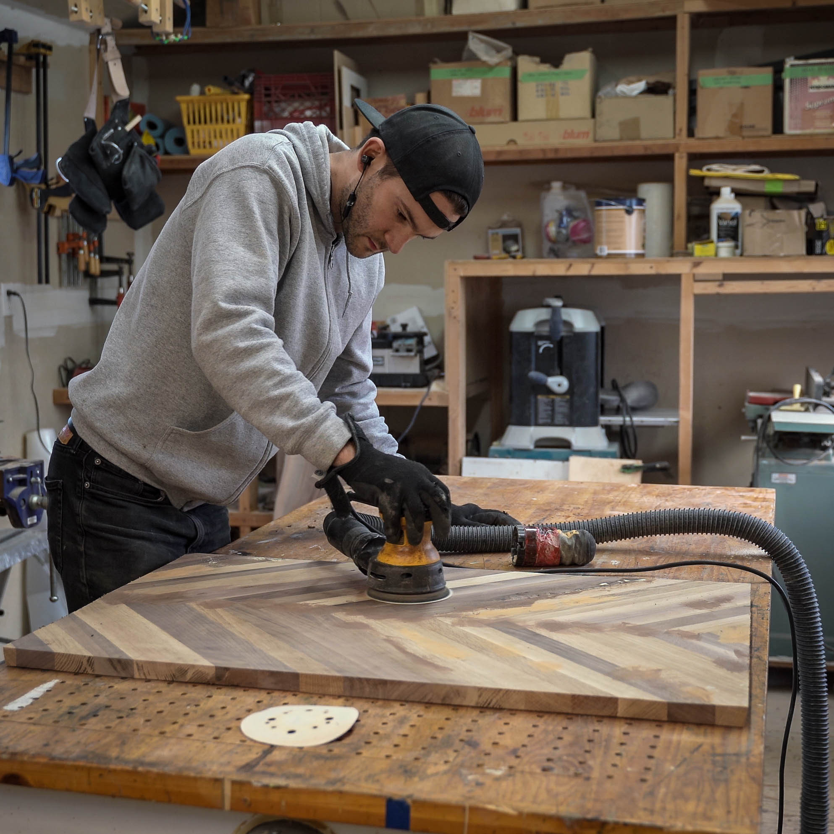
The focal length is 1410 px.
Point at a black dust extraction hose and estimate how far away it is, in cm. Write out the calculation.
Pixel: (461, 536)
Edges: (359, 520), (511, 543)
Apparent span = sqrt((511 - 359)^2 + (543 - 520)^2) = 154 px
Physical span ≈ 25.0 cm
Distance = focal length * physical span / apparent span = 1410 * 25.0 / 154 = 228.9 cm
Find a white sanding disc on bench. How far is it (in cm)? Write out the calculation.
Pixel: (299, 725)
Edges: (240, 728), (355, 720)
Apparent span = sqrt((355 - 240)^2 + (728 - 720)^2) = 115 px
Physical span ≈ 13.6 cm
Distance = focal length * physical span / apparent span = 1410 * 13.6 / 115 = 166.7 cm
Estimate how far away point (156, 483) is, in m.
2.315
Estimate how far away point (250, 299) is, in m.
2.065
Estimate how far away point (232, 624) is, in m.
1.895
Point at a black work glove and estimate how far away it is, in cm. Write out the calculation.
Pixel: (394, 489)
Edges: (344, 420), (448, 532)
Apparent span = sqrt((448 - 344)^2 + (532 - 420)^2) = 153 px
Physical span ≈ 21.4 cm
Distance = focal length * physical span / apparent span = 1410 * 21.4 / 153 = 197.2 cm
